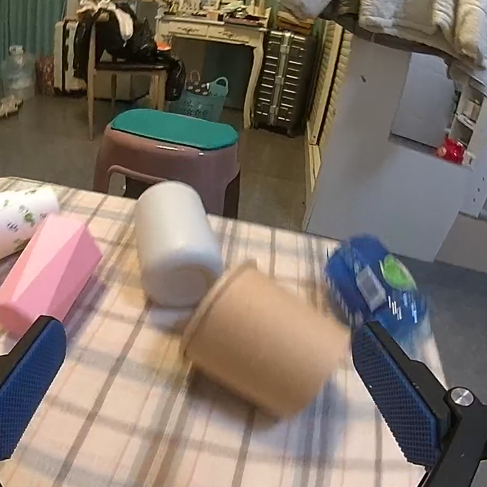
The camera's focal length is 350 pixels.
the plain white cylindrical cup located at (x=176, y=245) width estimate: 6.8 centimetres.
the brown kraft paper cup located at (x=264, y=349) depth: 18.8 centimetres.
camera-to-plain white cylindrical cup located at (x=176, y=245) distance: 26.6 centimetres.
